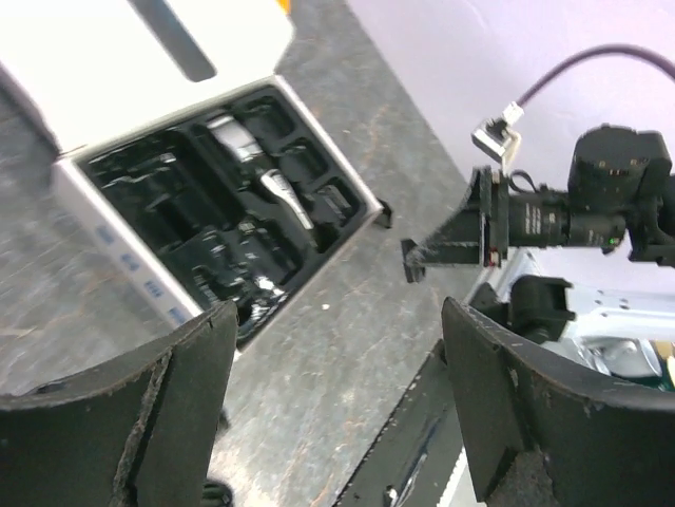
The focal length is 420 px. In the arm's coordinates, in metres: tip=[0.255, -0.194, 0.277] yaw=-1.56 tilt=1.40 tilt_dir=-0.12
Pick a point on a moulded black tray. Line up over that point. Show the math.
Moulded black tray: pixel (226, 240)
Spot straight below the gripper: (155, 399)
Gap right in the picture: about 0.023 m
Gap up in the picture: about 0.136 m
Picture right, in the arm's axes = (cos(yaw), sin(yaw)) = (cos(-1.56), sin(-1.56)) = (0.011, -1.000)
Picture up, in the arm's axes = (-sin(yaw), cos(yaw)) = (1.000, 0.011)
Move = gap right * picture right + gap up * picture up = 0.023 * (0.011, -1.000) + 0.136 * (1.000, 0.011) = (0.136, -0.022) m
Target = tip + move = (0.255, -0.194) + (0.136, -0.022) = (0.391, -0.216) m
Distance to move = sqrt(0.136^2 + (-0.022)^2) = 0.138 m
Lined up already (within 0.02 m)? 0.138 >= 0.02, so no
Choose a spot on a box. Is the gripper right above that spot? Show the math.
Box: pixel (130, 83)
Spot straight below the gripper: (155, 399)
Gap right in the picture: about -0.088 m
Gap up in the picture: about 0.249 m
Picture right, in the arm's axes = (cos(yaw), sin(yaw)) = (cos(-1.56), sin(-1.56)) = (0.011, -1.000)
Picture up, in the arm's axes = (-sin(yaw), cos(yaw)) = (1.000, 0.011)
Move = gap right * picture right + gap up * picture up = -0.088 * (0.011, -1.000) + 0.249 * (1.000, 0.011) = (0.248, 0.091) m
Target = tip + move = (0.255, -0.194) + (0.248, 0.091) = (0.503, -0.103) m
Distance to move = sqrt(0.248^2 + 0.091^2) = 0.264 m
Lined up (within 0.02 m)? 0.264 >= 0.02, so no
